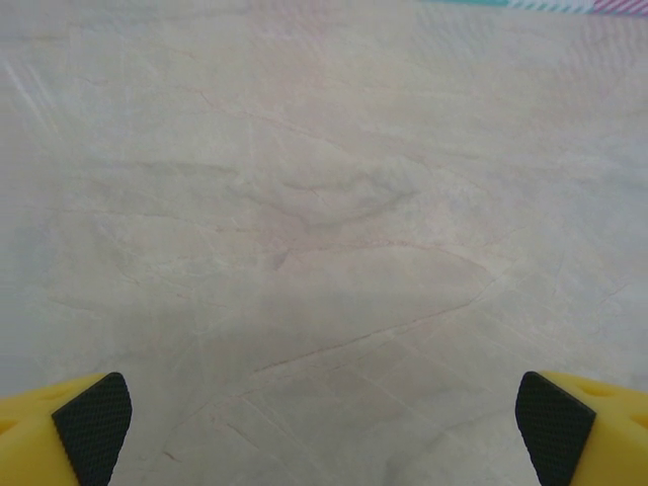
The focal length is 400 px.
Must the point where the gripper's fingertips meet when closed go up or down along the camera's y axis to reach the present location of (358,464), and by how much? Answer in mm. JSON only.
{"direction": "down", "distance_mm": 43}

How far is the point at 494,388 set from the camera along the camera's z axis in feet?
0.521

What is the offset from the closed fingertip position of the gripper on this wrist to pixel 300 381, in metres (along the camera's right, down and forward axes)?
(-0.008, 0.018, 0.062)

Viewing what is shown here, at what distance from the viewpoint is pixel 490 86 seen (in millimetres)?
283

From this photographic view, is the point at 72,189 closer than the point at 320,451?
No

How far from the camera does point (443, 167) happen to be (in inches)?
9.07

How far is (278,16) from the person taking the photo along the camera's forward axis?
1.054 ft

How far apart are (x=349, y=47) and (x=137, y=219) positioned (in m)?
0.208

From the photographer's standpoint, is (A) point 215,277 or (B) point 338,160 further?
(B) point 338,160

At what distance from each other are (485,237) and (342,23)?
22.3 cm

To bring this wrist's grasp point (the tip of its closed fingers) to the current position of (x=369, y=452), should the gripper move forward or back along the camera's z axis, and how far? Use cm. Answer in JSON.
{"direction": "forward", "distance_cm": 4.9}

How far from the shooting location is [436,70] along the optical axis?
29.1 cm

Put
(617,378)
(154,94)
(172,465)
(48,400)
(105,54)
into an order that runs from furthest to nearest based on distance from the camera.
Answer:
(105,54) > (154,94) > (617,378) > (172,465) > (48,400)

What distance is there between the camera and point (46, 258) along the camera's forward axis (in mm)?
178

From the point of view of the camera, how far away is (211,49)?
287mm

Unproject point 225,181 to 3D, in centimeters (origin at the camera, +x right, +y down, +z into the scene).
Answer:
(-5.0, -3.3, 21.2)

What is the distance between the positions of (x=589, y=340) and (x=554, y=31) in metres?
0.294

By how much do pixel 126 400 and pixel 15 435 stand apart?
0.030m

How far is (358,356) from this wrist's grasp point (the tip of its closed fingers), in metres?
0.072

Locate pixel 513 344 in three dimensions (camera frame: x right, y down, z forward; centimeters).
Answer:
(8.4, 4.3, 17.0)

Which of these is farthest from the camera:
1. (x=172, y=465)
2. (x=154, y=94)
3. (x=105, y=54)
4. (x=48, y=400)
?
(x=105, y=54)

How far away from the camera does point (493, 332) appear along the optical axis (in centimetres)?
17.3

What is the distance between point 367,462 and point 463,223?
0.411 feet

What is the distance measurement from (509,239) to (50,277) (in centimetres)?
21.9

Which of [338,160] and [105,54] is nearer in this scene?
[338,160]

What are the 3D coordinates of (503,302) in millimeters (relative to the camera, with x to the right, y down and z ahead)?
(85, 27, 182)

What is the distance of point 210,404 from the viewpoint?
0.148m
